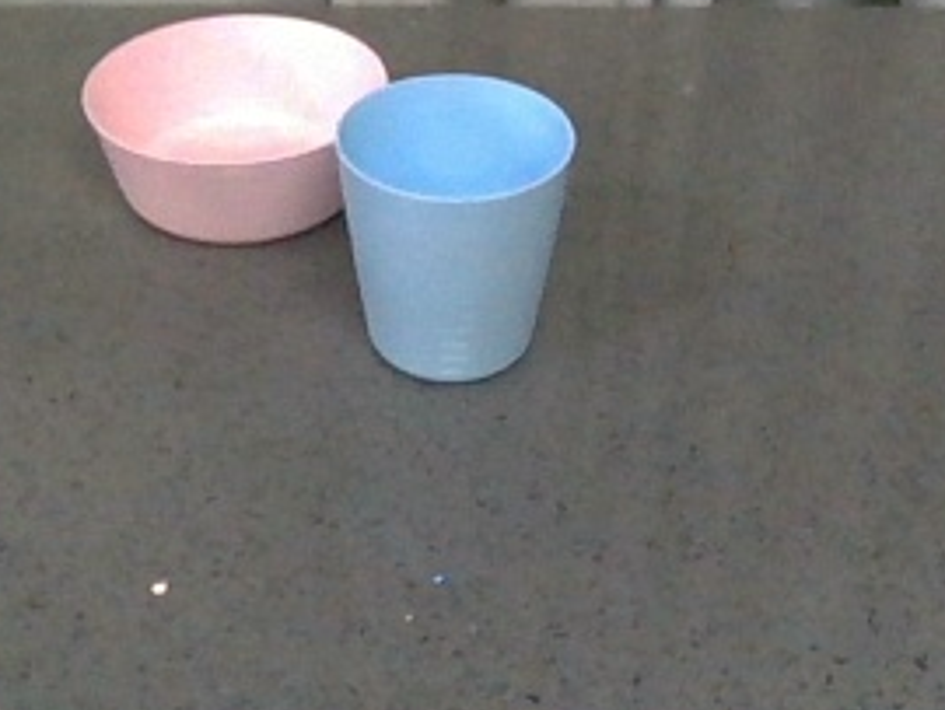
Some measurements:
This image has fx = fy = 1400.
the cup at column 453, row 159 measured length (centimeters): 10.3
the cup at column 453, row 159 est. width (centimeters): 6.6
